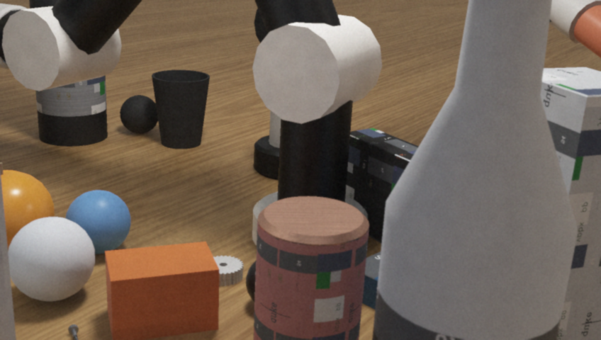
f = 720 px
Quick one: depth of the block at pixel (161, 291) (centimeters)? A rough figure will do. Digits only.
52

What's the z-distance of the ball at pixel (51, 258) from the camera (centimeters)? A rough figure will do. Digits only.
54

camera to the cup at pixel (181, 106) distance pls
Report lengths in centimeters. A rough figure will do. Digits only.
92

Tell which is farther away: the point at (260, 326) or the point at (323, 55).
point at (323, 55)

